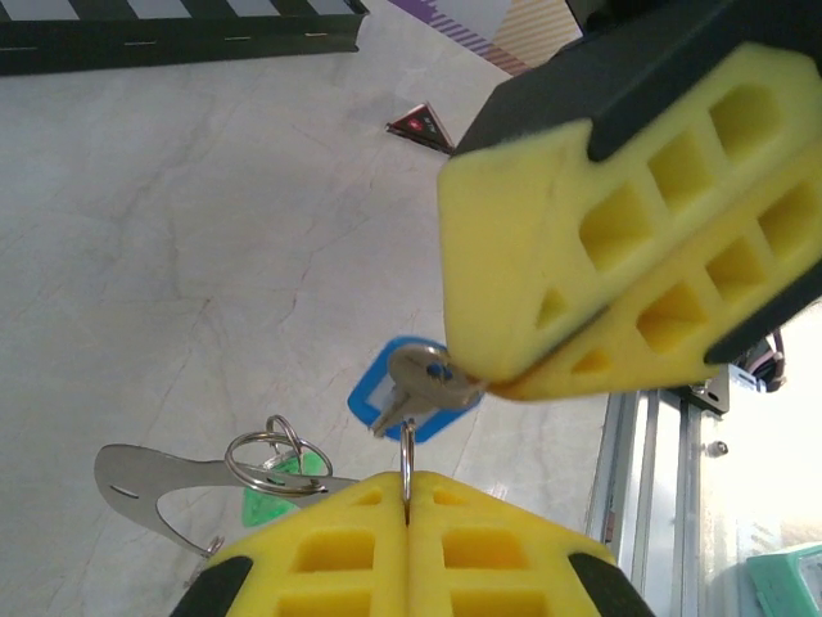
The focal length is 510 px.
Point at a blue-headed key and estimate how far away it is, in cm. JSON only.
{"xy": [412, 382], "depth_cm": 9.4}
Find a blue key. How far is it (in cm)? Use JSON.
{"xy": [378, 391], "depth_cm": 10.1}
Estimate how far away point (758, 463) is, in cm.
40.1
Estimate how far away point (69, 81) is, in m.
0.369
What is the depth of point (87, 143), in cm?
34.5
